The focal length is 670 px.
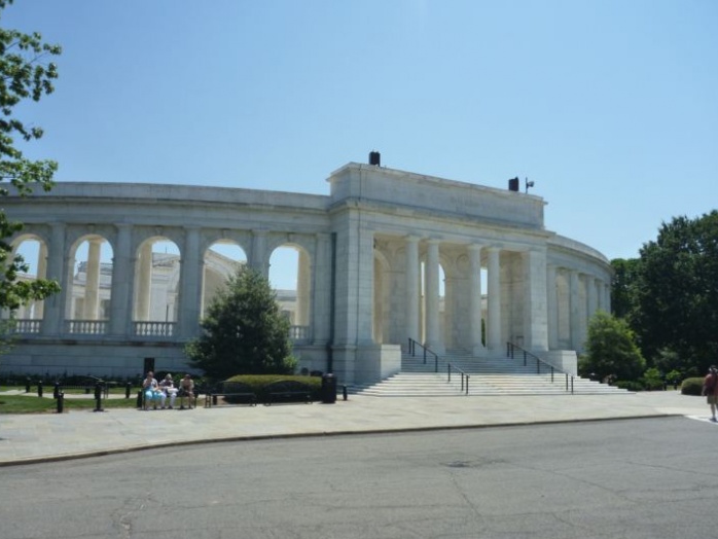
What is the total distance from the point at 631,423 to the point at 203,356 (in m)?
19.1

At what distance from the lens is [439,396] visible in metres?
31.4

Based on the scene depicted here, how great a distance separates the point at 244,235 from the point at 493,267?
53.0ft

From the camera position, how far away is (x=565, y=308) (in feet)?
186

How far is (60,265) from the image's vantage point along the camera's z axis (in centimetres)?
3856

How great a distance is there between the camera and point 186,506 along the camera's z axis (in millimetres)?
8765

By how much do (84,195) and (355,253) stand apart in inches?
626

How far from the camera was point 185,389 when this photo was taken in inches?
961

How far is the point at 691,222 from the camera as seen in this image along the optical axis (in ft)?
182

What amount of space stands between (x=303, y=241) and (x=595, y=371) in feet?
72.9

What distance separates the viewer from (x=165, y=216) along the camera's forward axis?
38.9 m

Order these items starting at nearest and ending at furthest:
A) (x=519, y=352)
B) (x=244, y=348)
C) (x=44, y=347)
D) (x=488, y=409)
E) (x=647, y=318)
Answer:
(x=488, y=409)
(x=244, y=348)
(x=44, y=347)
(x=519, y=352)
(x=647, y=318)

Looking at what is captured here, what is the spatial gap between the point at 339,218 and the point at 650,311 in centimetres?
3024

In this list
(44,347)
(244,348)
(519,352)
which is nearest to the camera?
(244,348)

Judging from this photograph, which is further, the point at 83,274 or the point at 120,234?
the point at 83,274

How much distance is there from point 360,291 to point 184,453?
79.8 feet

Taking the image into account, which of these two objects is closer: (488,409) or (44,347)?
(488,409)

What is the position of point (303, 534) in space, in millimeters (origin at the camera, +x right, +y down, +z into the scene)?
(-609, 2932, 7366)

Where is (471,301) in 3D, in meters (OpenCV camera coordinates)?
(7.30, 2.10, 43.03)

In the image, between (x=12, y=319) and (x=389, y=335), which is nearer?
(x=12, y=319)

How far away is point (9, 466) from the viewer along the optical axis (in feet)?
40.7

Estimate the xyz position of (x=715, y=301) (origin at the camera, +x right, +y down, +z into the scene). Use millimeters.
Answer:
(27422, 2491, 50871)

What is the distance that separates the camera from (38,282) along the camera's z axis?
18343 millimetres
